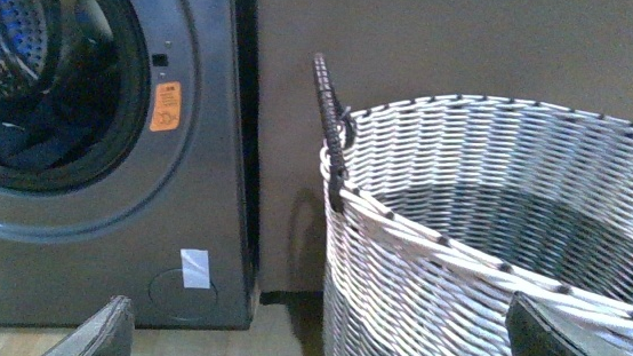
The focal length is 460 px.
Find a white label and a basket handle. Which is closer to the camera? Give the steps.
White label: at (194, 260), depth ~ 59.9 cm
Basket handle: at (331, 118), depth ~ 40.5 cm
Depths: 40.5 < 59.9
Answer: basket handle
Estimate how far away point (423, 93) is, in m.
0.476
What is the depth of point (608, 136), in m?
0.481
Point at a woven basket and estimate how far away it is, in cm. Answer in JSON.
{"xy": [512, 195], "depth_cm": 52.9}
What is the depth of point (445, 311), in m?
0.290
